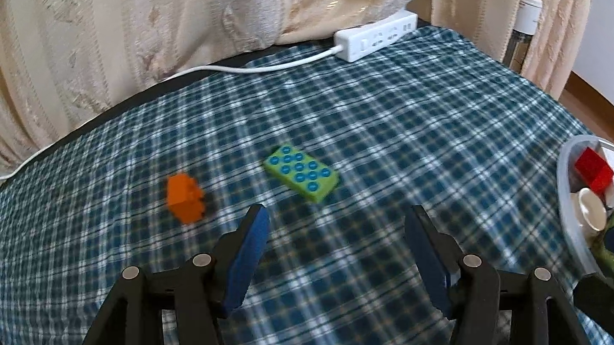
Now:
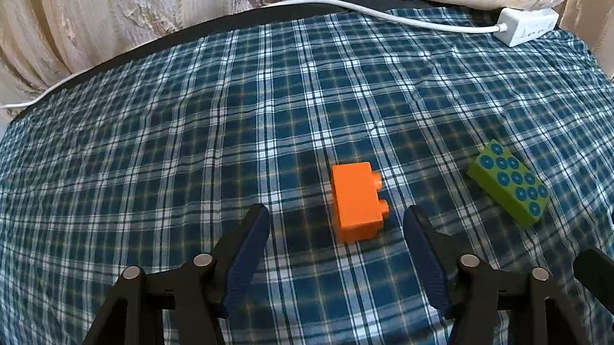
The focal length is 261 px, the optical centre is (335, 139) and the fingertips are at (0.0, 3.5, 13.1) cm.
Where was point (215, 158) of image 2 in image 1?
[128, 189]
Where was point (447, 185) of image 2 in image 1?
[251, 182]
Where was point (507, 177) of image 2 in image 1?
[289, 167]
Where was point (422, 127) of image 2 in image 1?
[243, 147]
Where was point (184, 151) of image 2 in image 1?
[113, 188]
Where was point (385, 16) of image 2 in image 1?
[239, 70]
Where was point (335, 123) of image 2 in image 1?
[191, 156]
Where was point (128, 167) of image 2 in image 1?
[85, 205]
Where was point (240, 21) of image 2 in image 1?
[147, 96]
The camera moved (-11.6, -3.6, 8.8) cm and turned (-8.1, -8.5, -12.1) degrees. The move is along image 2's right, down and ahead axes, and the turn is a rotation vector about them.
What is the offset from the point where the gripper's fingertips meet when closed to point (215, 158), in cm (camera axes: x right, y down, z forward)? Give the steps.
Match in image 1: (128, 189)
Lens distortion: large, but it has little effect on this depth
Without the rotation = (128, 189) rotated by (8.1, 8.5, 12.1) degrees = (184, 113)
Shift in y = 113 - 158 = -45 px
Pixels from centre = 113 - 139 = -26 px
Depth = (focal length * move down - pixels from centre * move ahead) / shift = (261 * (-3.6) - (-26) * 8.8) / (-45) = (-939.6 - (-228.8)) / (-45) = -710.8 / (-45) = 15.8 cm
Right of the camera: about -7.9 cm
Down from the camera: about 1.2 cm
From the fingertips = (right, down, depth) - fingertips = (-7.9, 1.2, 15.8) - (0.0, 3.5, 13.1) = (-7.9, -2.3, 2.7) cm
Would the fingertips close on that exact spot? no
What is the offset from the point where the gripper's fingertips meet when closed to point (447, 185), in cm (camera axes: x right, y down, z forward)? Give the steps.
Match in image 1: (251, 182)
Lens distortion: too large to triangulate
Depth: about 15.2 cm
Right of the camera: about 7.0 cm
Down from the camera: about 2.9 cm
From the fingertips = (right, down, depth) - fingertips = (7.0, 2.9, 15.2) - (0.0, 3.5, 13.1) = (7.0, -0.6, 2.1) cm
Would the fingertips close on that exact spot? no
